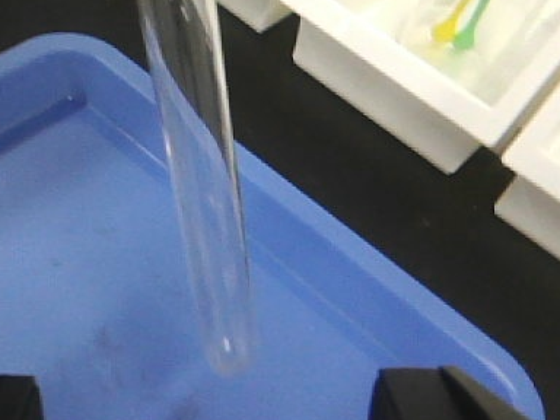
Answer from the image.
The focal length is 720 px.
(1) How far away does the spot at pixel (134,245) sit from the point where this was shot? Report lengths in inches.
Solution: 15.1
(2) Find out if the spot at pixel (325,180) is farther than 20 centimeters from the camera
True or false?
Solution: true
